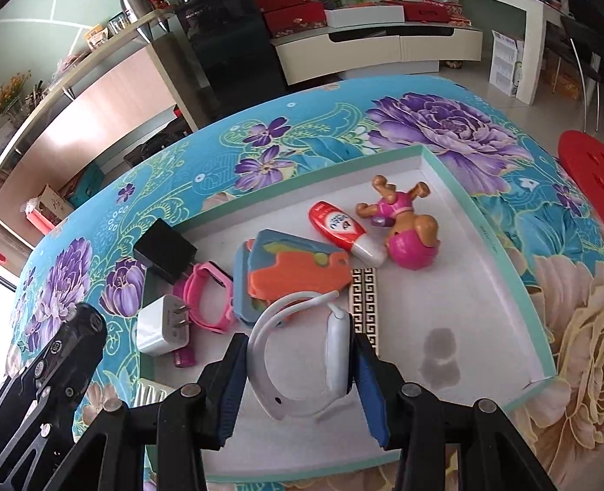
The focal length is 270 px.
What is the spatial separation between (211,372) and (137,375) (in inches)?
7.27

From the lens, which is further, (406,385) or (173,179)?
(173,179)

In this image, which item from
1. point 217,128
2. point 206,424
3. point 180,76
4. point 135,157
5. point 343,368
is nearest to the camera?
point 206,424

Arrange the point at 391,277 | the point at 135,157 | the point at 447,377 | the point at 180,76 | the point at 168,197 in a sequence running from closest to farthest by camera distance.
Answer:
the point at 447,377, the point at 391,277, the point at 168,197, the point at 180,76, the point at 135,157

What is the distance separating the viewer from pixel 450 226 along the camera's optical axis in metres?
0.204

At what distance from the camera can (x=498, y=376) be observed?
0.431 feet

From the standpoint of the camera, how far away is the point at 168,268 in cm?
21.6

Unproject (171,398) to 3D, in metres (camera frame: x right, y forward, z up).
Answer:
(-0.041, 0.066, -0.047)

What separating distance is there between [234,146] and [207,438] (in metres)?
0.350

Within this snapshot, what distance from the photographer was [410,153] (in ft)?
0.770

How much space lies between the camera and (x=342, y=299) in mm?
192

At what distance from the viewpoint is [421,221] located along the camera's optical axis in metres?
0.165

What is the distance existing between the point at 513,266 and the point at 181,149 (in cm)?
44.7

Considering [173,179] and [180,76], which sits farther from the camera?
[180,76]

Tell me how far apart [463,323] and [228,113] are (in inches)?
51.97

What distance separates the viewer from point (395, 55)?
110.1 cm

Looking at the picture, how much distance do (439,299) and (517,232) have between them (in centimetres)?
10.6

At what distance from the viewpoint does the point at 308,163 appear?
0.954 feet

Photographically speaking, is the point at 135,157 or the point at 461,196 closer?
the point at 461,196

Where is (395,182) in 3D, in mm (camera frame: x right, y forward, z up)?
(91, 246, 64)

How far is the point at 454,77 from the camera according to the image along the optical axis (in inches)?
47.29

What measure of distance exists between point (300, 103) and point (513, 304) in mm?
370

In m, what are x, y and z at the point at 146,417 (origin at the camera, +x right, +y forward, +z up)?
(-0.050, 0.061, -0.053)
